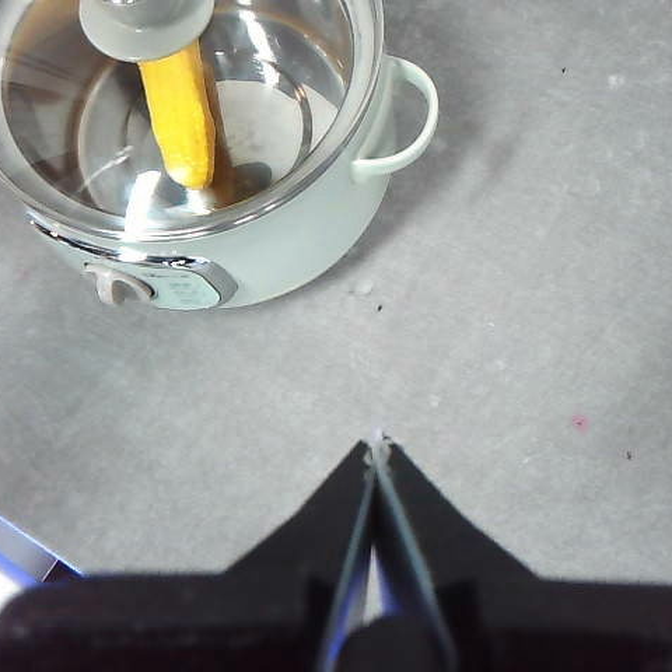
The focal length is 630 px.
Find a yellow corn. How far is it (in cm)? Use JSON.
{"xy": [182, 121], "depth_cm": 35.9}
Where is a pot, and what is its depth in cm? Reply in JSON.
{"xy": [245, 245], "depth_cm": 34.7}
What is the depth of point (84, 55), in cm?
39.7
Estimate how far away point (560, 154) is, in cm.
47.8
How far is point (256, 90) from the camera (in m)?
0.47
